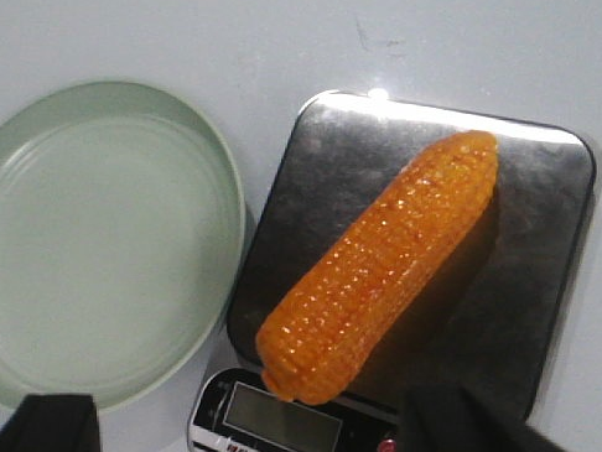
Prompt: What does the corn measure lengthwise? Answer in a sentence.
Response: Physically, the corn is about 135 mm in length.

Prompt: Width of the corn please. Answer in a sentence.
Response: To grasp the corn, the gripper must open about 38 mm.

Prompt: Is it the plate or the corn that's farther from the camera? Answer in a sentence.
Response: Comparing the corn and the plate, the more distant object is the plate.

